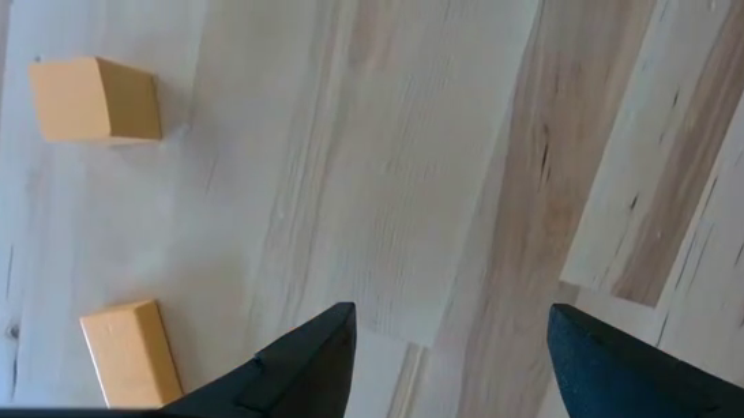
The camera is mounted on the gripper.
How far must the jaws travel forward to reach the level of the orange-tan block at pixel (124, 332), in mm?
About 79 mm.
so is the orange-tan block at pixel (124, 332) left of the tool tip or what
Yes.
